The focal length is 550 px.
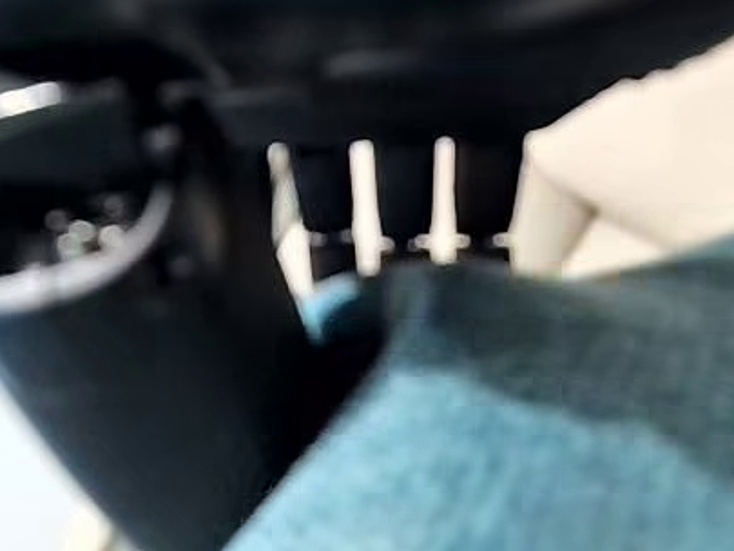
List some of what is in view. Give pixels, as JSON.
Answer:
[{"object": "blue cloth", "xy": [642, 486]}]

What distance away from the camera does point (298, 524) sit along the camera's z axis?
0.069 meters

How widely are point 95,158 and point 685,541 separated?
73 mm

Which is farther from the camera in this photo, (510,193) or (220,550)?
(510,193)

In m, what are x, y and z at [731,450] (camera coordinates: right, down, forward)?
(0.044, 0.021, 0.066)

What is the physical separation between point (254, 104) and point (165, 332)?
26 millimetres

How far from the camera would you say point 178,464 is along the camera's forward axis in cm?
6.7

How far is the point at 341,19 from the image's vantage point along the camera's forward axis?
47 mm

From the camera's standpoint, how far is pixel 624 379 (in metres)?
0.074

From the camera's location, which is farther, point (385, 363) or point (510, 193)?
point (510, 193)

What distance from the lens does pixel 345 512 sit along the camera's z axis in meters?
0.067

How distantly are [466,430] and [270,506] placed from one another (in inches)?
1.08

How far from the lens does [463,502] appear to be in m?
0.064

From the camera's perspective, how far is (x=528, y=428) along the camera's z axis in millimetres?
69

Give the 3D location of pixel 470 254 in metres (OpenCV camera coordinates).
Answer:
(0.025, -0.005, 0.131)

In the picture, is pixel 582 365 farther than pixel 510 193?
No

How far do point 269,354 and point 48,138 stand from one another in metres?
0.033

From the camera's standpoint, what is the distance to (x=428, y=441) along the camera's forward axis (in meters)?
0.070
